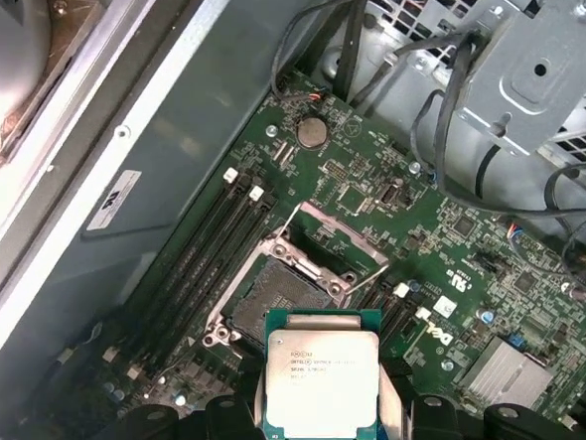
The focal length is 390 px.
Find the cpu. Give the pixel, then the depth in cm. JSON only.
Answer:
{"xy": [321, 372], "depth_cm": 14.5}

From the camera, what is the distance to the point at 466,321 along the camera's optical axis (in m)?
0.276

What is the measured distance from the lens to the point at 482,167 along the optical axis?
0.273m

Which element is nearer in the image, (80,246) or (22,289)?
(22,289)

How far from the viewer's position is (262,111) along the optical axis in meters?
0.274

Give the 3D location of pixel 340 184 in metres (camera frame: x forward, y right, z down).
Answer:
(0.274, 0.033, -0.025)

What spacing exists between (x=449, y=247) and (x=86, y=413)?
0.955ft

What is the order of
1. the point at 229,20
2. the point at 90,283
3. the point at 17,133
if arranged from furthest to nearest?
the point at 17,133 > the point at 90,283 > the point at 229,20

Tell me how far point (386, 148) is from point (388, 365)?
17.1cm

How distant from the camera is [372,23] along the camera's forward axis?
0.280 m

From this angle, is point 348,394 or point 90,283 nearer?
point 348,394

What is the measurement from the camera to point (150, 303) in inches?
11.18

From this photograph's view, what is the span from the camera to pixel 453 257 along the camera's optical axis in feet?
0.899

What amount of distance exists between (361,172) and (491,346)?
0.502 feet

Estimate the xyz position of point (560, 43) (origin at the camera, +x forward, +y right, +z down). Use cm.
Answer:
(18.4, 12.8, -8.5)

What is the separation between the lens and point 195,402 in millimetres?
285

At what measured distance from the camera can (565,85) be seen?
7.29 inches

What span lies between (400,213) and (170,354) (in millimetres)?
194

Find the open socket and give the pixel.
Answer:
(277, 303)
